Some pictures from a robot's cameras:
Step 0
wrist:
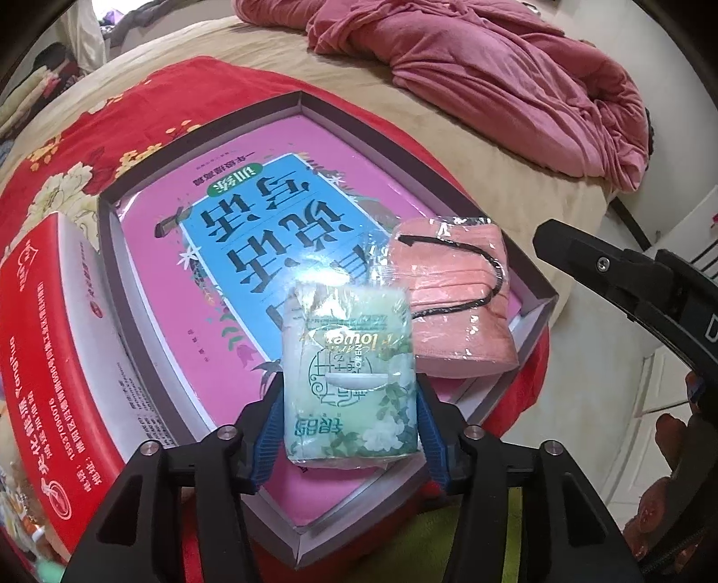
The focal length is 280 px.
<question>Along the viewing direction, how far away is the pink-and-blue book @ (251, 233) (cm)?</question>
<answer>17.6 cm</answer>
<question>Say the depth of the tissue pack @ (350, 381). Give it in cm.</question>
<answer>10.5 cm</answer>
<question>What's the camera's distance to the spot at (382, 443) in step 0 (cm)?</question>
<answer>9.8 cm</answer>
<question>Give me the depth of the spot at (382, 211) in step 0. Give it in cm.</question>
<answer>19.7 cm</answer>
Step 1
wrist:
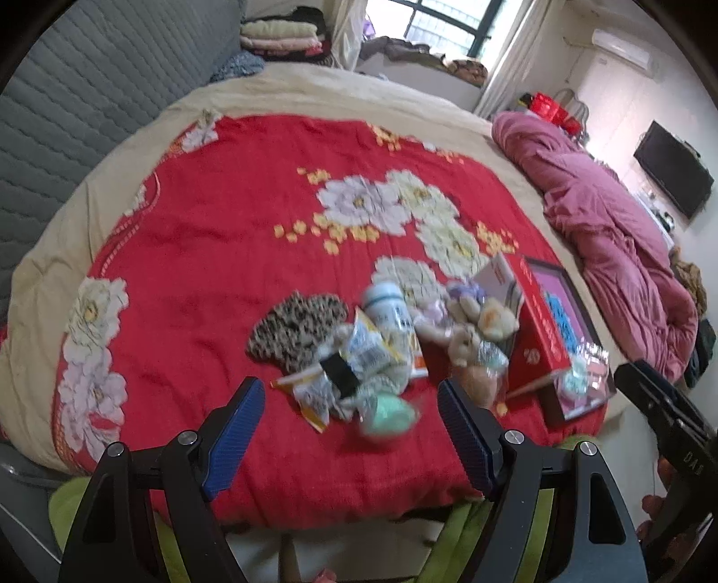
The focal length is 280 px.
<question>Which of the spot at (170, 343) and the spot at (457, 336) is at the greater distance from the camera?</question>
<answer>The spot at (457, 336)</answer>
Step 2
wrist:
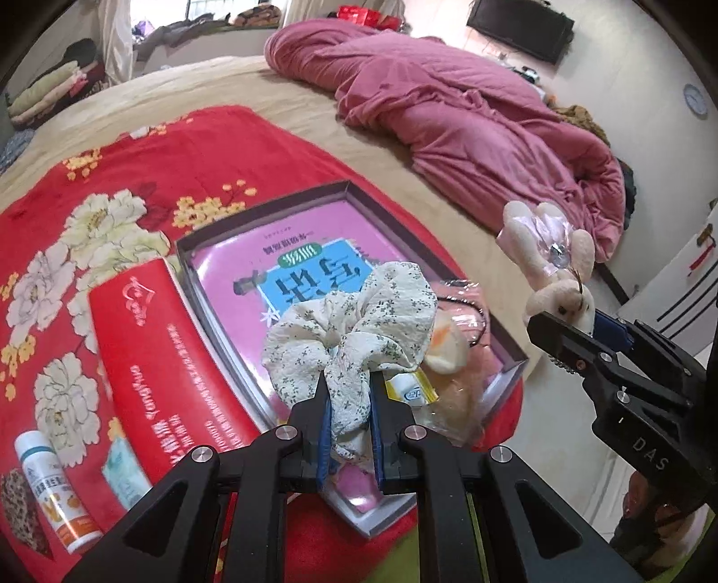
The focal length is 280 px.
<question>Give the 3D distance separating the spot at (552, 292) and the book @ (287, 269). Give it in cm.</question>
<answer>22.9 cm</answer>
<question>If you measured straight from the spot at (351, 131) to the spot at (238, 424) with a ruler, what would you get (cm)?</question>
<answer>60.2 cm</answer>
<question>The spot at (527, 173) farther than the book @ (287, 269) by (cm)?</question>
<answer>12.0 cm</answer>
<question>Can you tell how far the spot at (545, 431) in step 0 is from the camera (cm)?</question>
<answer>63.2 cm</answer>
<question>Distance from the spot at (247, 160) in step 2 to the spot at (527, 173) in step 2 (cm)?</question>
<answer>48.1 cm</answer>
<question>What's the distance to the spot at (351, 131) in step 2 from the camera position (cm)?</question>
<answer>52.2 cm</answer>
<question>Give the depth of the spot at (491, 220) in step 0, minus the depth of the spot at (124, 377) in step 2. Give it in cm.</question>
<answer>5.0 cm</answer>
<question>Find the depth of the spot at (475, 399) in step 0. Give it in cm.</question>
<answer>13.7 cm</answer>
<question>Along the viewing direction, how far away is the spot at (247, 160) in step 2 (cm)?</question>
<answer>36.5 cm</answer>
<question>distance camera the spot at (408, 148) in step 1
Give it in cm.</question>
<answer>61.3 cm</answer>
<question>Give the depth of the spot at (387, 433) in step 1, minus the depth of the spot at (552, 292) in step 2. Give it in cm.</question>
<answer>9.3 cm</answer>
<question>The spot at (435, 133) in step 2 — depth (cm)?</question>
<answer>38.5 cm</answer>
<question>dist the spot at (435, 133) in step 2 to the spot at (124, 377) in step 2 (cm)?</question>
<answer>50.4 cm</answer>
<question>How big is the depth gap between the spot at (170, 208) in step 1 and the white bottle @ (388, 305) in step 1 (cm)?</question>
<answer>4.4 cm</answer>
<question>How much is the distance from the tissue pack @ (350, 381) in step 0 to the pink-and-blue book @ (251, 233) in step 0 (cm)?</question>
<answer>12.7 cm</answer>
